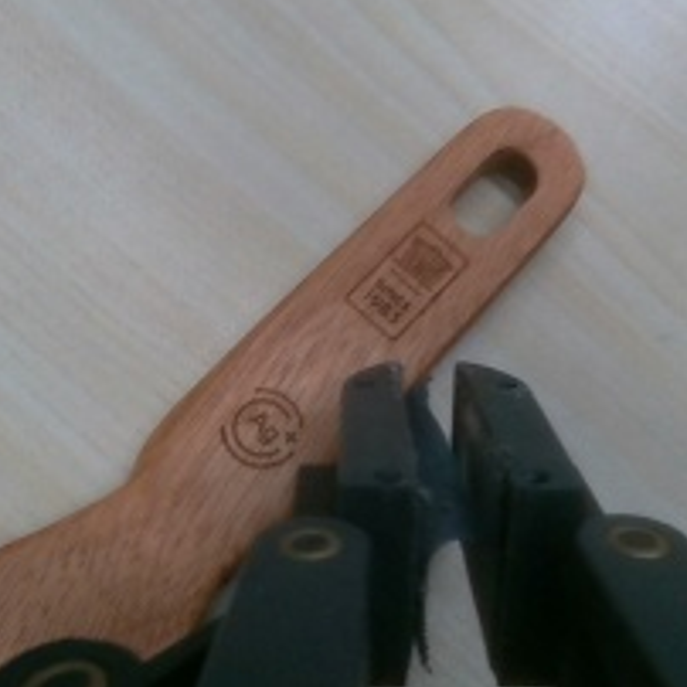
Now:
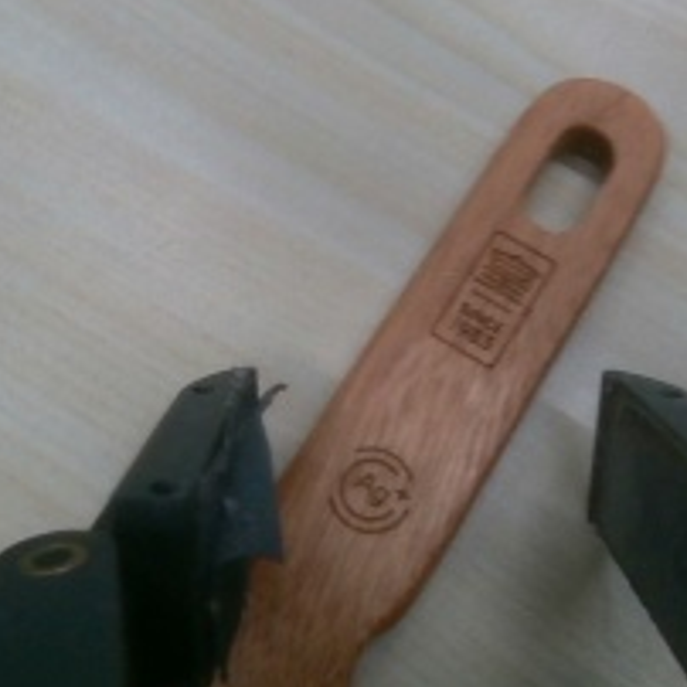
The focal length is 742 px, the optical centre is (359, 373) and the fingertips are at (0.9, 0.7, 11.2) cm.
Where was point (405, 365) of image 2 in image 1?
[315, 323]
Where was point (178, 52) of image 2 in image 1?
out of view
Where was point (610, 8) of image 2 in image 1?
[559, 60]
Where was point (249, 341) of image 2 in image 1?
[175, 278]
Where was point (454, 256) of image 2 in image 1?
[378, 237]
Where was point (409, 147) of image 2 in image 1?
[357, 134]
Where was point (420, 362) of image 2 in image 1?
[329, 322]
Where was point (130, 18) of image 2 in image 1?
out of view
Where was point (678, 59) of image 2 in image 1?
[609, 117]
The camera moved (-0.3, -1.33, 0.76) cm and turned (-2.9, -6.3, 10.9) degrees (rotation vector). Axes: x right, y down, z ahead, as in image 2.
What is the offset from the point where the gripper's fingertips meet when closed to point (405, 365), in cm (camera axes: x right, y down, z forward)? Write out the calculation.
Match in image 1: (315, 323)
Lens distortion: small
Without the rotation = (315, 323) rotated by (2.9, 6.3, -10.9) degrees = (384, 287)
Disparity in y = 287 - 365 = -78 px
Pixels from centre = 287 - 373 = -86 px
Depth = (focal length · move down - pixels from centre · move ahead) / disparity = (742 · (-1.33) - (-86) · 0.76) / (-78) = (-986.86 - (-65.36)) / (-78) = -921.5 / (-78) = 11.8 cm
Right of the camera = (x - centre x) · depth / focal length = (405 - 359) · 11.8 / 742 = 0.7 cm
Down from the camera = (y - centre y) · depth / focal length = (365 - 373) · 11.8 / 742 = -0.1 cm
From the fingertips = (right, down, depth) - fingertips = (0.7, -0.1, 11.8) - (0.9, 0.7, 11.2) = (-0.2, -0.8, 0.6) cm
Is that point where the fingertips would close? maybe
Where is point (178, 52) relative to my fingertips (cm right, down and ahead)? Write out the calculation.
Match in image 1: out of view, so can't triangulate
Depth ≈ 13.7 cm
Right of the camera = (x - centre x) · depth / focal length = (178 - 359) · 13.7 / 742 = -3.3 cm
Down from the camera = (y - centre y) · depth / focal length = (52 - 373) · 13.7 / 742 = -5.9 cm
From the fingertips = (right, down, depth) - fingertips = (-3.3, -5.9, 13.7) - (0.9, 0.7, 11.2) = (-4.2, -6.6, 2.5) cm
Is that point where the fingertips would close? no
